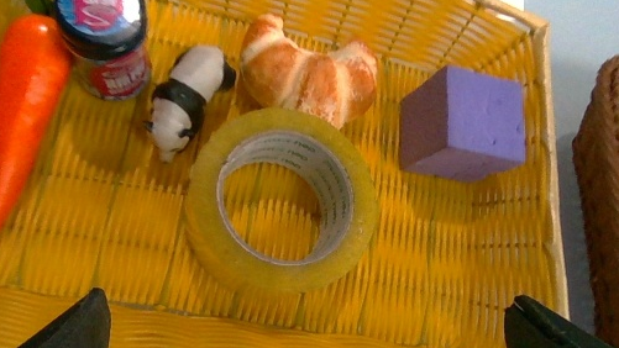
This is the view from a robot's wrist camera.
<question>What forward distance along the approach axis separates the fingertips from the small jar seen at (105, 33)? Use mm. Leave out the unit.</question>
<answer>181</answer>
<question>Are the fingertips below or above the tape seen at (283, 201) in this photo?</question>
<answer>below</answer>
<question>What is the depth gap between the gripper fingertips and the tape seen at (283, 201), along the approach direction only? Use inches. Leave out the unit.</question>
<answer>8.4</answer>
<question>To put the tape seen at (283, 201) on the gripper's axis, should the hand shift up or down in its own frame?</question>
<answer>down</answer>
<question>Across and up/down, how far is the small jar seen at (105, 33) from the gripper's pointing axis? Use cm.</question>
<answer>8.5 to the left and 2.1 up</answer>
